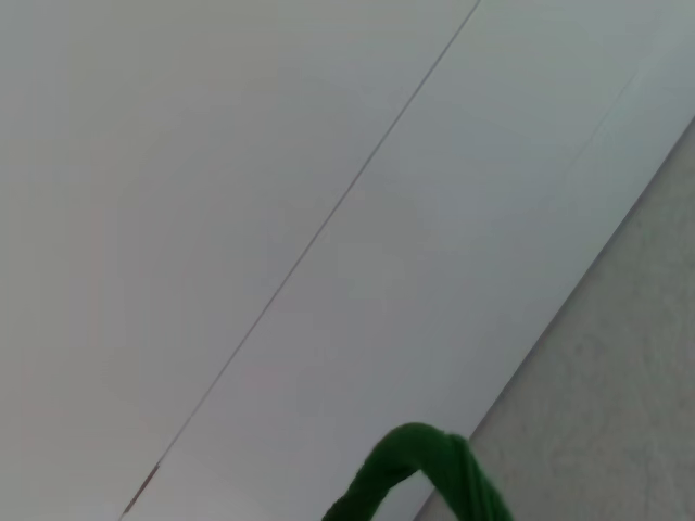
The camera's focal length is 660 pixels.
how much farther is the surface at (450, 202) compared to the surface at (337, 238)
10.0 centimetres

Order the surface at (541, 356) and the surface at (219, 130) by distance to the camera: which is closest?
the surface at (219, 130)

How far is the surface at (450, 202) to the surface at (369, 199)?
12.3 centimetres

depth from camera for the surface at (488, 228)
70.1 centimetres

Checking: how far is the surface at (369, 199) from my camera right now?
51.7 centimetres

